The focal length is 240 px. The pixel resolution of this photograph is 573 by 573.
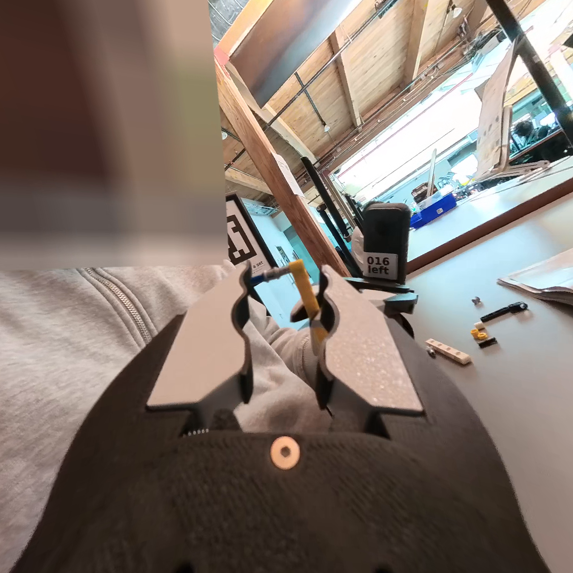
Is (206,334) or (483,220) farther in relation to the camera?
(483,220)

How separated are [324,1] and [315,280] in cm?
375.0

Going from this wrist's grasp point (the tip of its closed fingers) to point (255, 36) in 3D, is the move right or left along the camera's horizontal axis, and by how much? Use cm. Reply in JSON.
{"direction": "left", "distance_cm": 26.4}

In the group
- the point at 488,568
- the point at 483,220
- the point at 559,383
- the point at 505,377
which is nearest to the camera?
the point at 488,568

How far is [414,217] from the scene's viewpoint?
189.8cm

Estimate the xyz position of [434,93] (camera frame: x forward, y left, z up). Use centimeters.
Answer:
(496.6, -304.8, 397.9)

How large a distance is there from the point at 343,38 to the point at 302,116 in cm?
131.3

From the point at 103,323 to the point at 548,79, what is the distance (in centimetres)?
193.5

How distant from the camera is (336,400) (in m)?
0.072

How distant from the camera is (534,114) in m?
3.843

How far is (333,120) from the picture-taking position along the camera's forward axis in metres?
4.922

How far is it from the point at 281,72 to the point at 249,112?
0.478 meters

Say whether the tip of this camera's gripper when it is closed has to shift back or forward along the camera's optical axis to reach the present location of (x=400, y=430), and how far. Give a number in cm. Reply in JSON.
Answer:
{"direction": "back", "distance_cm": 9.5}

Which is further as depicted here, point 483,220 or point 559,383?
point 483,220

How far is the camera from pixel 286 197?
6.487 ft

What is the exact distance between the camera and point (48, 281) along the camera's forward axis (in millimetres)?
192

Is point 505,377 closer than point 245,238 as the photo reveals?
Yes

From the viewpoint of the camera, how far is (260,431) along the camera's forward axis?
0.192m

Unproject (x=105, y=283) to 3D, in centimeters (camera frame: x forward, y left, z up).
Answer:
(22.3, 16.8, 0.3)

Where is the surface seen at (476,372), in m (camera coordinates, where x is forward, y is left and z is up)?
(0.223, -0.176, -0.080)

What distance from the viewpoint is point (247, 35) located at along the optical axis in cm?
200.0

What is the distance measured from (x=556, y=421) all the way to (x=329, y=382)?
18.3cm

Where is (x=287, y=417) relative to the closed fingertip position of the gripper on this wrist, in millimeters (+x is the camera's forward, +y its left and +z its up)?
(48, -1, -124)

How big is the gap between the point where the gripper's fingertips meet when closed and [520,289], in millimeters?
338

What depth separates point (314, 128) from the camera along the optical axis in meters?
4.812

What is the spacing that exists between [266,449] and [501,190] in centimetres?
154.3

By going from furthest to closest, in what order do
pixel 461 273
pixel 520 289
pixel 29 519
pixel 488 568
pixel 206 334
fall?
pixel 461 273, pixel 520 289, pixel 29 519, pixel 206 334, pixel 488 568
